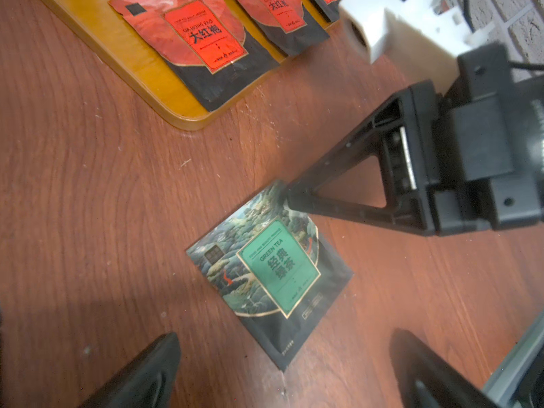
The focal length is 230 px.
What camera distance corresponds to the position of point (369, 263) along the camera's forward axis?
7.50 inches

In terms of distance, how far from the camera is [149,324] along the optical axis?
0.397 ft

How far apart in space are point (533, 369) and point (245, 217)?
0.360 meters

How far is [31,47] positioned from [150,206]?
107 mm

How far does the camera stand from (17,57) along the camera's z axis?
13.7 cm

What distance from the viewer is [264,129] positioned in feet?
0.620

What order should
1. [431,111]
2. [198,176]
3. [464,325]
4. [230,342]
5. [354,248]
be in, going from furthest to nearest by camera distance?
[464,325]
[354,248]
[198,176]
[230,342]
[431,111]

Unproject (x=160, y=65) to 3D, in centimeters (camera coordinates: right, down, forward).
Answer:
(-7.2, -8.5, 15.8)

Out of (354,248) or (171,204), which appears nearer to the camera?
(171,204)

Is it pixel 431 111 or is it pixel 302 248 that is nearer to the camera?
pixel 431 111

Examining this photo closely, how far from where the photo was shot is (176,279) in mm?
132

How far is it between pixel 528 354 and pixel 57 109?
478mm

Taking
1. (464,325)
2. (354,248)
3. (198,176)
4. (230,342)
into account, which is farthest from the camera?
(464,325)

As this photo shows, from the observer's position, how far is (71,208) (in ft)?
0.408

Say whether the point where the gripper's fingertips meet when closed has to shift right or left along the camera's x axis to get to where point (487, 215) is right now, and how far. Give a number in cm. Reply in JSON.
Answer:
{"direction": "right", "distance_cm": 8.7}

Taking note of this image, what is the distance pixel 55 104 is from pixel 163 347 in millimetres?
141

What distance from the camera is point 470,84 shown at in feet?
0.312

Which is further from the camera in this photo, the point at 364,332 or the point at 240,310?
the point at 364,332

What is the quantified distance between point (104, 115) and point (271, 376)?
177 mm

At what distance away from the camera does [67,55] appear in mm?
148

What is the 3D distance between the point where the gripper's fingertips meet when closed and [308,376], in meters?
0.073

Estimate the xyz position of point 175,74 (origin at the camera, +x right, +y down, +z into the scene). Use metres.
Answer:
(-0.064, -0.081, 0.160)

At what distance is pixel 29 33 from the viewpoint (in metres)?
0.143

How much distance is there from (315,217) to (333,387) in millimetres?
110

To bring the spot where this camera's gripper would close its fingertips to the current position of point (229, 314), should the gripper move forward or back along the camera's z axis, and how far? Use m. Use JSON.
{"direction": "forward", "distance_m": 0.043}

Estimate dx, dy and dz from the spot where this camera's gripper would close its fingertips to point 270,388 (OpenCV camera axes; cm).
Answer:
(-0.7, 4.9, 3.9)

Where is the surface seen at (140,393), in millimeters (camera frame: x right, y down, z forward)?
(-38, 52, 67)
